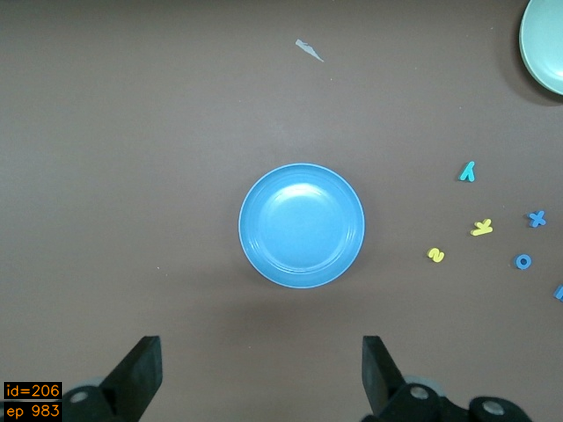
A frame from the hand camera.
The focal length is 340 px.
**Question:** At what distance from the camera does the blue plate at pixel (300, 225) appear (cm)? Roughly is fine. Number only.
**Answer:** 55

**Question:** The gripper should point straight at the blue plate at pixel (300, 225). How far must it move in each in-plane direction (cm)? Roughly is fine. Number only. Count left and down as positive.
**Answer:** [-4, -1]

